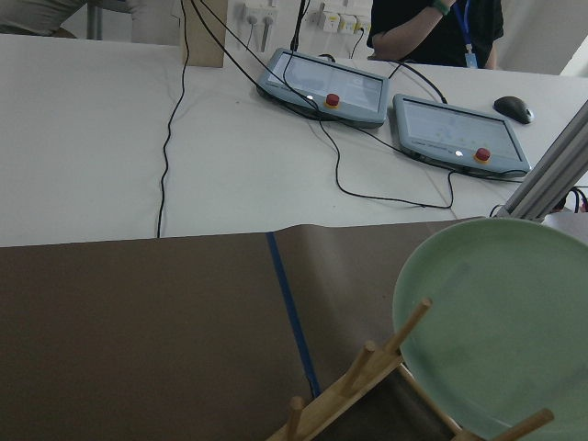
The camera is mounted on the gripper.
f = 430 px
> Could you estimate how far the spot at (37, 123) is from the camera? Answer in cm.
75.6
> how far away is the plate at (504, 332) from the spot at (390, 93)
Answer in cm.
84.2
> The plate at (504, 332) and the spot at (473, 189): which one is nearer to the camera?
plate at (504, 332)
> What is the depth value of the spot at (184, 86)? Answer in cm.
92.2
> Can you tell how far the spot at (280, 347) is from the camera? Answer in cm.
45.6
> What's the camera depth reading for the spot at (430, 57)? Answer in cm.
144.1
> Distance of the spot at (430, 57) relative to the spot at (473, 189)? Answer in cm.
74.5
